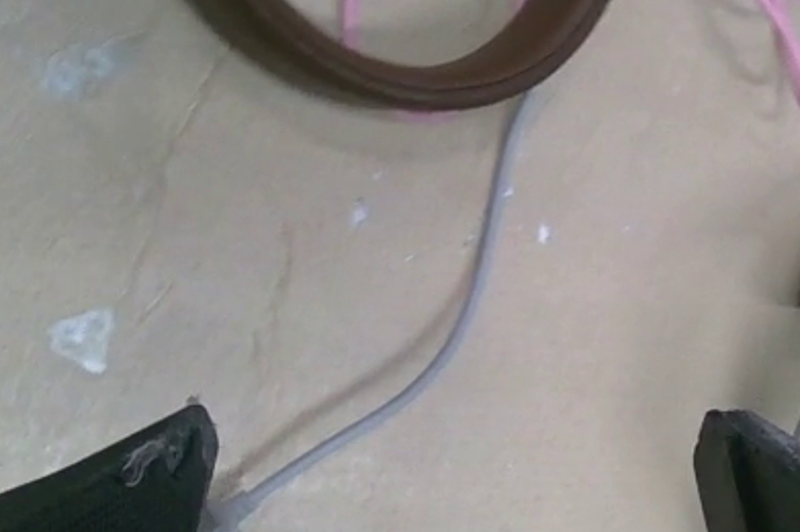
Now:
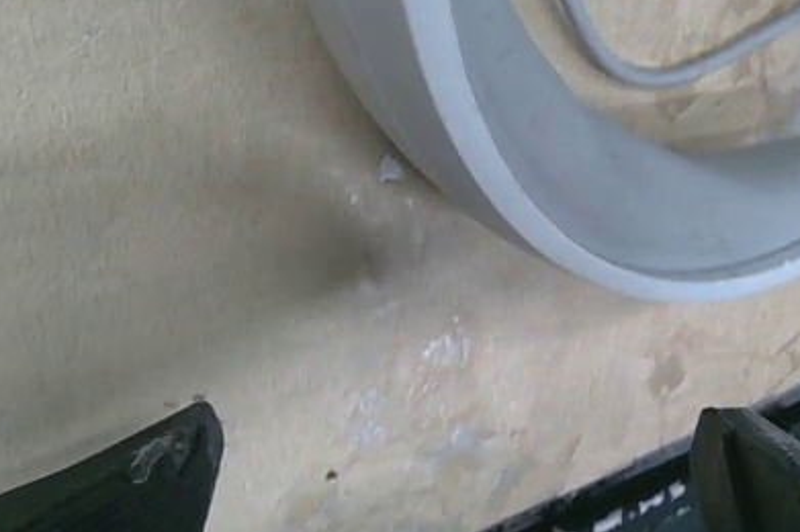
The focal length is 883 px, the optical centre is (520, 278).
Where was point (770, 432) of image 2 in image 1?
on the gripper
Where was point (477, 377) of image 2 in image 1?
out of view
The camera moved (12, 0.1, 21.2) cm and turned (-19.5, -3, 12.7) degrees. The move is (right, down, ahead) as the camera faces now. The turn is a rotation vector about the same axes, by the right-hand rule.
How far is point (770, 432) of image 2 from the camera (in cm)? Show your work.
In image 1: it moves with the camera, so can't triangulate
Depth by eye ~ 13.1 cm
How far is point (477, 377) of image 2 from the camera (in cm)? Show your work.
In image 1: out of view, so can't triangulate
Depth by eye ~ 20.9 cm
